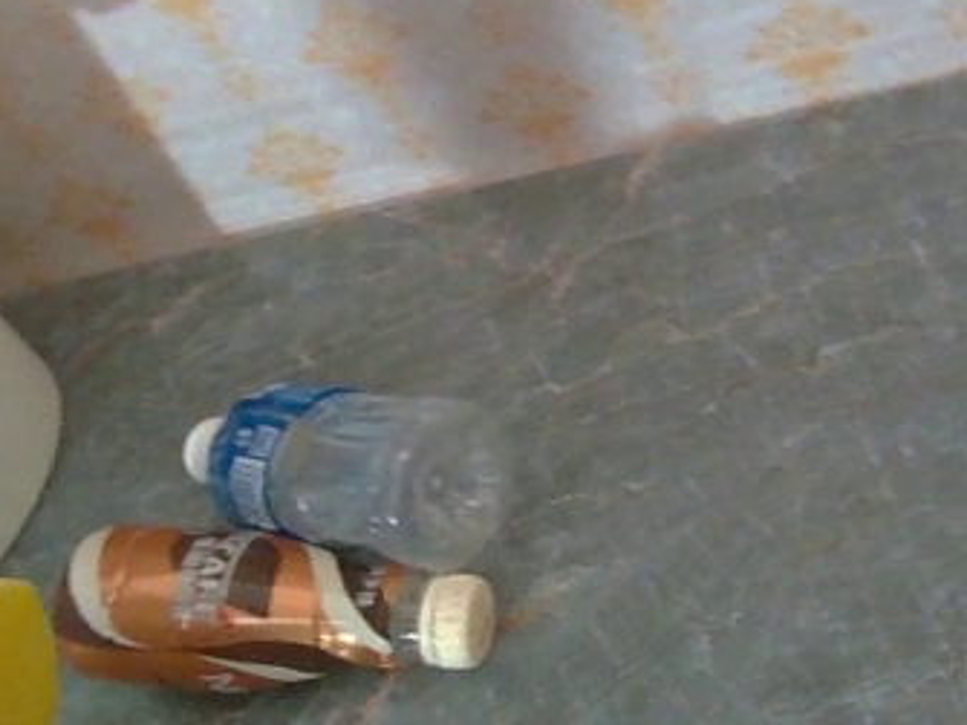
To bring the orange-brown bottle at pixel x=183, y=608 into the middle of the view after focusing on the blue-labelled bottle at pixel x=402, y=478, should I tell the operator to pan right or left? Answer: left
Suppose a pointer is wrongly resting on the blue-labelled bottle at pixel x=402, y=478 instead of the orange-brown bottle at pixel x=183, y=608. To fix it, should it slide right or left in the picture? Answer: left
